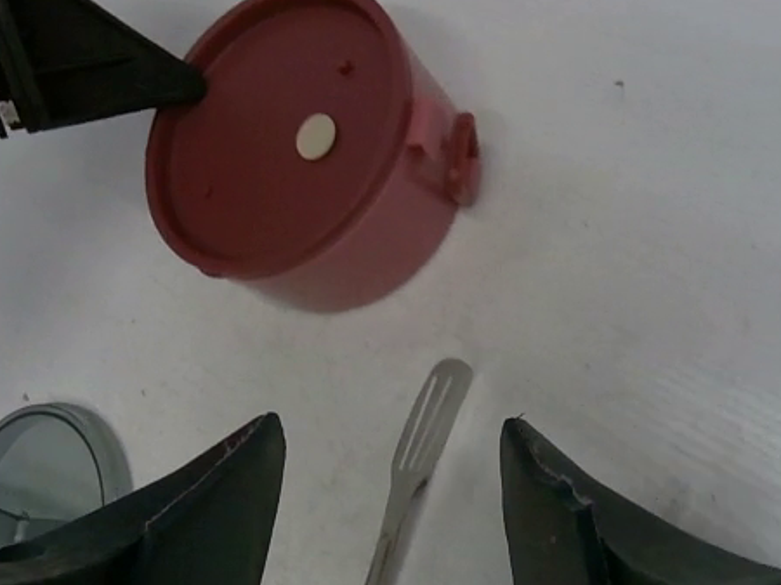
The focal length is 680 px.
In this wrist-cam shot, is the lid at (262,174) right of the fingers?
no
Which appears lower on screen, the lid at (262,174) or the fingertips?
the fingertips
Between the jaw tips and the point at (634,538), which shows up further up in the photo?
the jaw tips
